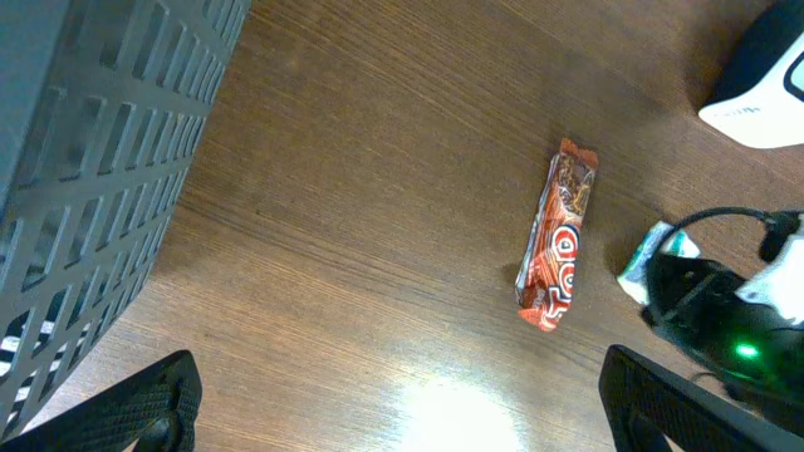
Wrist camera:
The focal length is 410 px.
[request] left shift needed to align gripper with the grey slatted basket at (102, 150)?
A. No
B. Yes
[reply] B
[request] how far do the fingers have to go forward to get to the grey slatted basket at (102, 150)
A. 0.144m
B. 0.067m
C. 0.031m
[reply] B
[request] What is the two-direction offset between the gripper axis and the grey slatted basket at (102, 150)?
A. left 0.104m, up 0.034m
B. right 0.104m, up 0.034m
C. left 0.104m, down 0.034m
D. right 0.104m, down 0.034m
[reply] A
